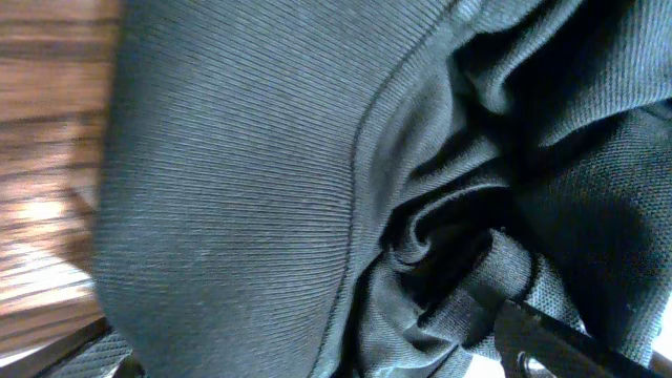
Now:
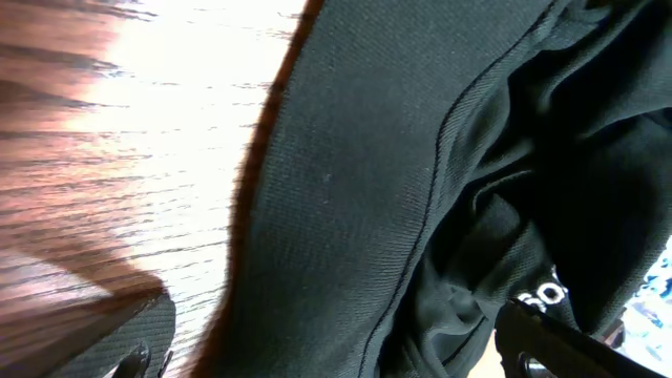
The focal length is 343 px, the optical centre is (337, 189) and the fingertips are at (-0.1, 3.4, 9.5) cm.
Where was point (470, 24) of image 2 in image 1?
[359, 8]
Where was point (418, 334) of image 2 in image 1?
[365, 373]
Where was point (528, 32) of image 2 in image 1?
[445, 11]
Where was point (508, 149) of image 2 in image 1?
[460, 153]
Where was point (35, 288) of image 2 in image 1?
out of view
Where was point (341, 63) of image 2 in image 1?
[187, 85]
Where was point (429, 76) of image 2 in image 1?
[323, 81]
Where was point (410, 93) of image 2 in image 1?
[302, 107]
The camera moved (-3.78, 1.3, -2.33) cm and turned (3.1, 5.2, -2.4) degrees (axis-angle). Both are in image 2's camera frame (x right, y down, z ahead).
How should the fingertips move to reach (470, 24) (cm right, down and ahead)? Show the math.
Match in image 1: (359, 8)
Lens distortion: small
With the camera's turn undone = (359, 8) rotated by (-3.1, -5.2, 2.4) degrees = (335, 32)
Disparity in x = 335 - 470 = -135 px
Pixels from centre = 335 - 337 = -2 px
Depth = (focal length × move right - pixels from centre × move ahead) / disparity = (343 × (-3.78) - (-2) × (-2.33)) / (-135) = (-1296.54 - 4.66) / (-135) = -1301.2 / (-135) = 9.6 cm
Right of the camera = (x - centre x) × depth / focal length = (470 - 337) × 9.6 / 343 = 3.7 cm
Down from the camera = (y - centre y) × depth / focal length = (24 - 189) × 9.6 / 343 = -4.6 cm
Offset = (right, down, depth) - fingertips = (3.7, -4.6, 9.6) - (-0.1, 3.4, 9.5) = (3.8, -8.0, 0.1) cm
If I closed now, would that point be between the fingertips? no
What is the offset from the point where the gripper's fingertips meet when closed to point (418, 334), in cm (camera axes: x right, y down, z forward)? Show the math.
Match in image 1: (365, 373)
Lens distortion: small
With the camera's turn undone = (365, 373) rotated by (-3.1, -5.2, 2.4) degrees = (326, 398)
Disparity in x = 326 - 418 = -92 px
Pixels from centre = 326 - 337 = -11 px
Depth = (focal length × move right - pixels from centre × move ahead) / disparity = (343 × (-3.78) - (-11) × (-2.33)) / (-92) = (-1296.54 - 25.63) / (-92) = -1322.17 / (-92) = 14.4 cm
Right of the camera = (x - centre x) × depth / focal length = (418 - 337) × 14.4 / 343 = 3.4 cm
Down from the camera = (y - centre y) × depth / focal length = (334 - 189) × 14.4 / 343 = 6.1 cm
Offset = (right, down, depth) - fingertips = (3.4, 6.1, 14.4) - (-0.1, 3.4, 9.5) = (3.5, 2.7, 4.9) cm
If I closed now, would that point be between the fingertips? no
